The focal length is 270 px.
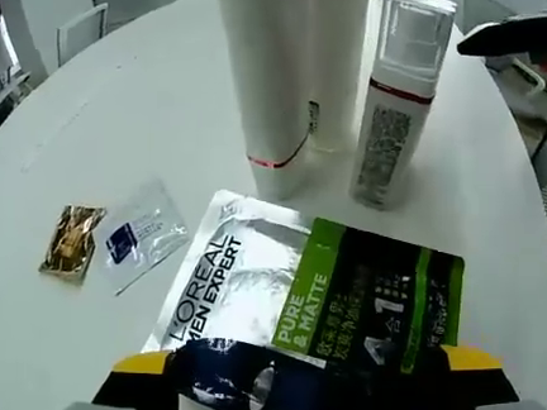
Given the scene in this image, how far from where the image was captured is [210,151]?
0.205 meters

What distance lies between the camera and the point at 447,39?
0.249 feet

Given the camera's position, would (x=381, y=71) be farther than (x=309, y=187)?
No

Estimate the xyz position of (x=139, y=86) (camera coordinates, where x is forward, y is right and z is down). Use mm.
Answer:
(308, -185, -164)

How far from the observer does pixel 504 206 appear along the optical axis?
5.98 inches

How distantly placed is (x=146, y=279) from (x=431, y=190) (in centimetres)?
19.8

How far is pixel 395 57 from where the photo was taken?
8.6 cm

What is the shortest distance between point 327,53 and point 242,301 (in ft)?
0.458

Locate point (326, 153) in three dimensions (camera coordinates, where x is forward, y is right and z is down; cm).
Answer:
(19.0, 3.8, -3.8)

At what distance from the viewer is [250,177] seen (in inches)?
7.26

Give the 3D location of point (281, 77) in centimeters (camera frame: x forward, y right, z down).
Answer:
(10.6, 0.2, -5.5)

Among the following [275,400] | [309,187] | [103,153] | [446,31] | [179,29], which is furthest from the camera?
[179,29]

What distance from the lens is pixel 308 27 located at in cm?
10.1

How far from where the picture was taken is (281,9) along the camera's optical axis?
0.269ft

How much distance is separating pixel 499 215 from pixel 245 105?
7.51 inches

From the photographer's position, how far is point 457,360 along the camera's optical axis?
0.069m

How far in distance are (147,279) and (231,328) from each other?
0.063 metres

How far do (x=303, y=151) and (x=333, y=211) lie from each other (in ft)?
0.136

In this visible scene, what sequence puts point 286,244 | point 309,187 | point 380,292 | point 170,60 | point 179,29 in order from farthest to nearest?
1. point 179,29
2. point 170,60
3. point 309,187
4. point 286,244
5. point 380,292

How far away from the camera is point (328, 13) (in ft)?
0.351

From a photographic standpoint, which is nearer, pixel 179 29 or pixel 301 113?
pixel 301 113

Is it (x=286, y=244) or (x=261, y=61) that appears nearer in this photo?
(x=261, y=61)

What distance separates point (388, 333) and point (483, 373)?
59mm
